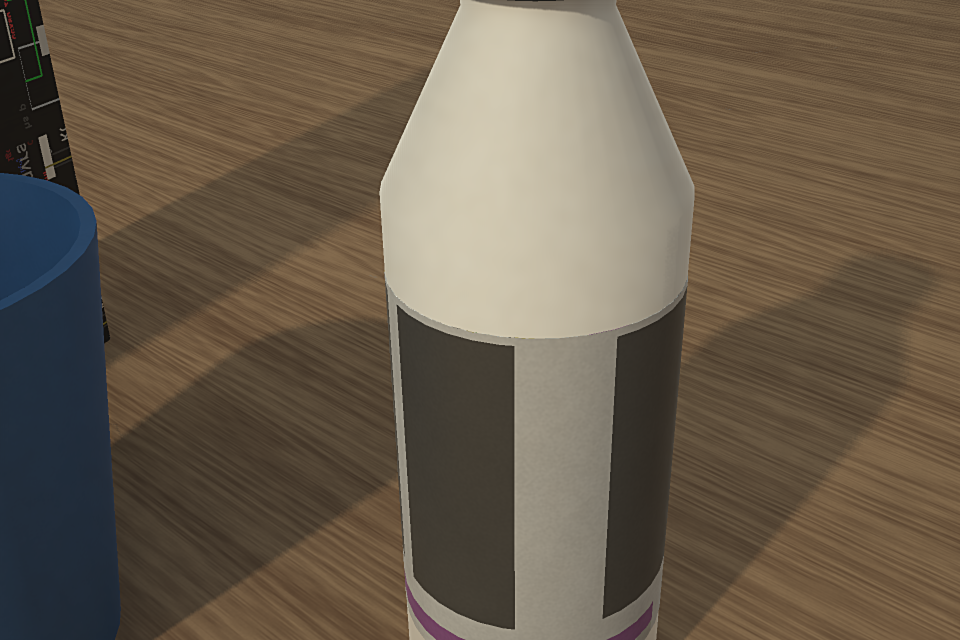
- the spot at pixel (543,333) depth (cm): 17.8
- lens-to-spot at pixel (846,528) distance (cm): 28.1
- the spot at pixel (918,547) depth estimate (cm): 27.4
